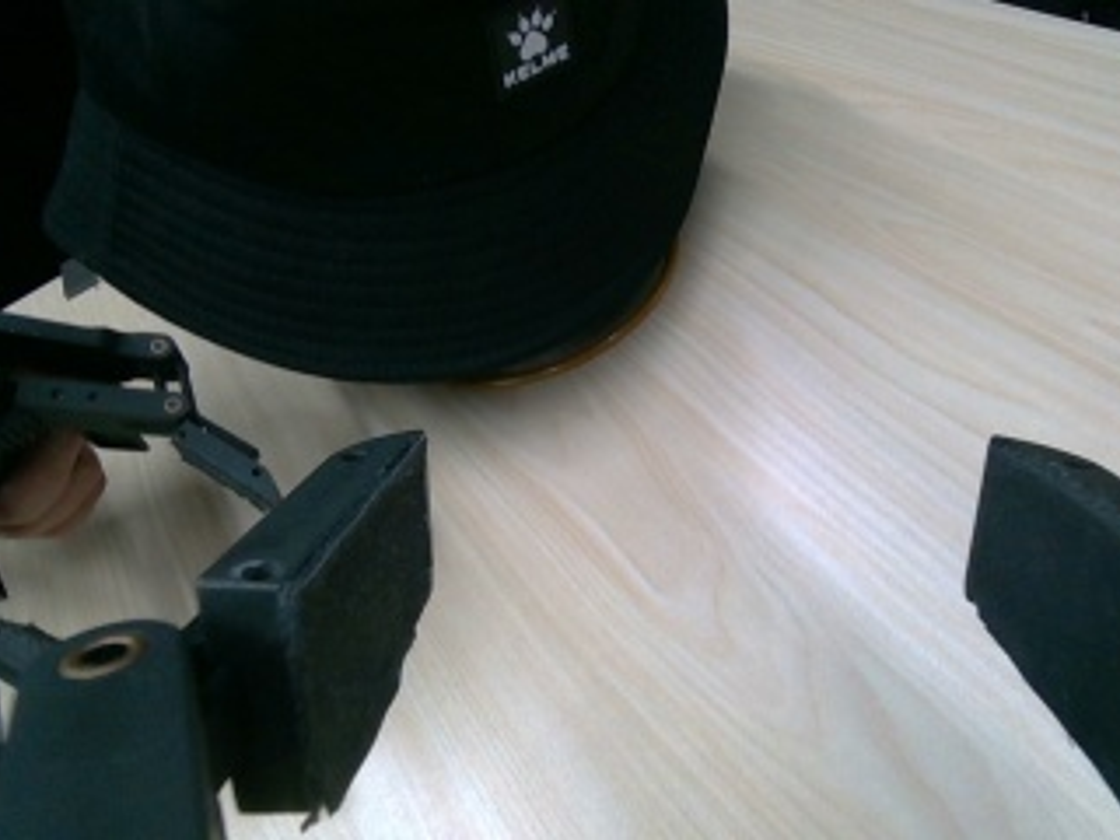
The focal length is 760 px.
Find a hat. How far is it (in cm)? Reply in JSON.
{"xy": [376, 183], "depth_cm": 25.0}
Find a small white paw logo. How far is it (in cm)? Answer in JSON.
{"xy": [537, 40], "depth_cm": 23.0}
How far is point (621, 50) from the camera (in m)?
0.266
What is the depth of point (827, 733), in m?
0.227
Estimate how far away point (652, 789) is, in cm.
23.0
